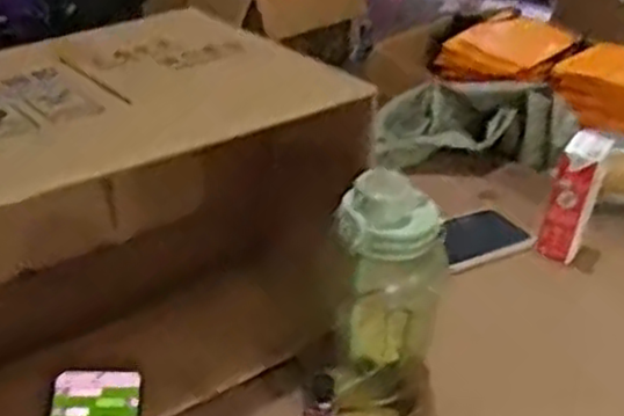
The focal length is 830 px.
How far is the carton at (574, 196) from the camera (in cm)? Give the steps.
Opposite edges: (595, 130), (551, 260)
Actual span ≈ 14.7 cm
Span in the image = √((595 − 551)² + (260 − 130)²) = 137 px
Depth = focal length × actual span ÷ span in the image = 830 × 14.7 ÷ 137 = 89.1 cm
